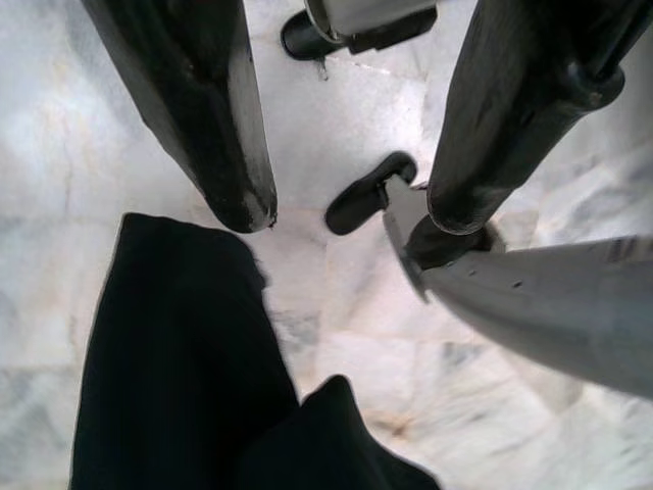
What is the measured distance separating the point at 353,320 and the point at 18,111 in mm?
650

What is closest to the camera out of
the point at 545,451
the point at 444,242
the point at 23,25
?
the point at 444,242

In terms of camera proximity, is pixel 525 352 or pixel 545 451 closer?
pixel 525 352

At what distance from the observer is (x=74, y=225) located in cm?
66.4

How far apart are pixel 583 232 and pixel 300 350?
64.3 cm

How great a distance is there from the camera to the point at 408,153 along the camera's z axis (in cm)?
70.8

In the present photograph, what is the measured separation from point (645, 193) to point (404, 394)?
68.0 cm

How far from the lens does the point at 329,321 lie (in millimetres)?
800

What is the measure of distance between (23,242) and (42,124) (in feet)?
0.648

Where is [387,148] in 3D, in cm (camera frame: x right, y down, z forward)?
(10.6, -18.2, 69.9)

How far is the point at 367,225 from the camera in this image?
29.29 inches

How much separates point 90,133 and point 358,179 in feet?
1.418

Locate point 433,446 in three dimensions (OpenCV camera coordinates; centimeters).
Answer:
(26.8, 48.2, 100.9)

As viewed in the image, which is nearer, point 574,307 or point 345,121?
point 574,307

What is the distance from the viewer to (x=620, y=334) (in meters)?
0.203

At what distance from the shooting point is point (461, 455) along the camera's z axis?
1.047 m

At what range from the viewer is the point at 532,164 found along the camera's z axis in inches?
2.76

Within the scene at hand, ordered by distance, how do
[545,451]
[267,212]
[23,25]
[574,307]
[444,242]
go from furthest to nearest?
[545,451] → [23,25] → [444,242] → [574,307] → [267,212]

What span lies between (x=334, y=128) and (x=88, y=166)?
0.397m

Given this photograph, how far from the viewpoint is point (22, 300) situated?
0.692m

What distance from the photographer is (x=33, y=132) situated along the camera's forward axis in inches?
23.72

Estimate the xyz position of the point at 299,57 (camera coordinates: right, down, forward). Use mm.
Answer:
(-40, -294, 604)

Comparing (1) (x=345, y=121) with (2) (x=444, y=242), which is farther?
(1) (x=345, y=121)
